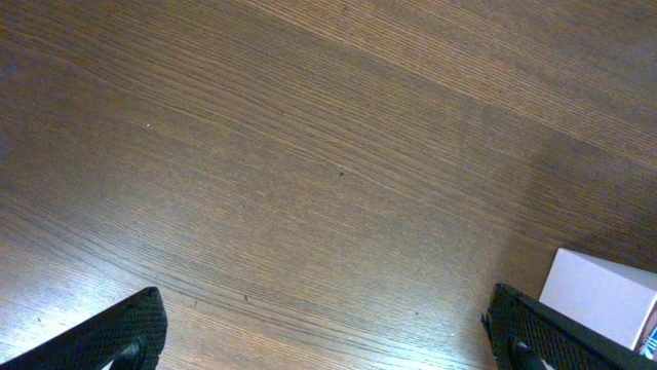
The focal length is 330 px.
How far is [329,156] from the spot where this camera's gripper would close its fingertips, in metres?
0.216

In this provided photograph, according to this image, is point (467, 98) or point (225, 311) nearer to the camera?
point (467, 98)

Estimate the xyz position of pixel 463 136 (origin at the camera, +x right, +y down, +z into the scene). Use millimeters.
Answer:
(121, -45, 302)

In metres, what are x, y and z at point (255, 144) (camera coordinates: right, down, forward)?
(-0.068, -0.037, 0.301)

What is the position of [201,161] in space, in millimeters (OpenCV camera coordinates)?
(-117, -22, 302)

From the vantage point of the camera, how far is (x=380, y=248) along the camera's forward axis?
0.314m

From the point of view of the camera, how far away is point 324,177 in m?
0.305

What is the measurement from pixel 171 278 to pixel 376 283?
0.637ft

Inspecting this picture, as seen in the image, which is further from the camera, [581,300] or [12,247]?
[12,247]

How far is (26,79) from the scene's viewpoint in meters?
0.291

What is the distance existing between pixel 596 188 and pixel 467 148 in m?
0.130

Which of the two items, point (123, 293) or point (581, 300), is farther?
point (123, 293)

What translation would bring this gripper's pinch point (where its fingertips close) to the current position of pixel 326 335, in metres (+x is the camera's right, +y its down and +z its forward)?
(-0.002, 0.112, 0.229)

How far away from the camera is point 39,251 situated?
310 mm

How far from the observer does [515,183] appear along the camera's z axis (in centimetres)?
30.8

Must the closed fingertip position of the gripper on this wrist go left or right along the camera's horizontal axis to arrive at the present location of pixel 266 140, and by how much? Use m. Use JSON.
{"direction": "left", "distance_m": 0.056}

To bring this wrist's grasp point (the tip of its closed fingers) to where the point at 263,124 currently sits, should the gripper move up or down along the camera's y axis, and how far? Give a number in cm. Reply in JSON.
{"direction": "up", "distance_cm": 8.8}

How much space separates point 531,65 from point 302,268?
0.913 ft

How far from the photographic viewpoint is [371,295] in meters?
0.319

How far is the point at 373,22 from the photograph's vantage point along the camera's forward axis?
0.949 feet

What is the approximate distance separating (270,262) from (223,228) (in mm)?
54

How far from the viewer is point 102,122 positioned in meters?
0.297

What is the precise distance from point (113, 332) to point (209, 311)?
271 millimetres

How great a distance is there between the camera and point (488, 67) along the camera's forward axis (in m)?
0.295

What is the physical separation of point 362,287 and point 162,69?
0.269 meters
